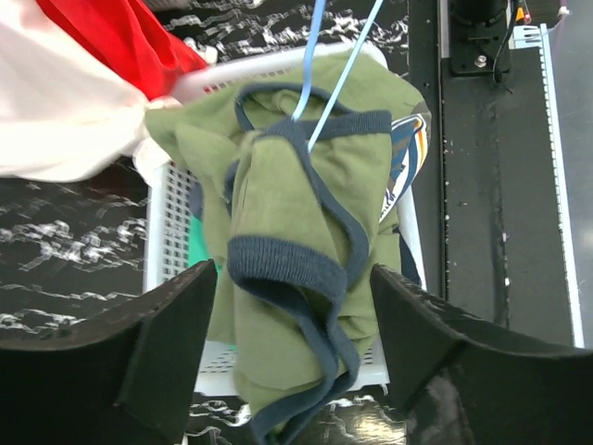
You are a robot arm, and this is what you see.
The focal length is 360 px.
Is the gripper going to be short of the red cloth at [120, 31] even after moving 0.7 m in the direction it points?
[a] No
[b] Yes
a
Sideways distance, fingertips to the green garment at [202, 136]?
[a] right 0.087 m
[b] left 0.087 m
b
Work out how far left or right the basket at [168, 243] is from the claw.
[a] right 0.140 m
[b] left 0.140 m
b
How far is the red cloth displaced sideways from the gripper fingers?
[a] left 0.170 m
[b] right 0.170 m
a
How far must you still advance to be level with the green garment?
[a] 0.195 m
[b] 0.315 m
a
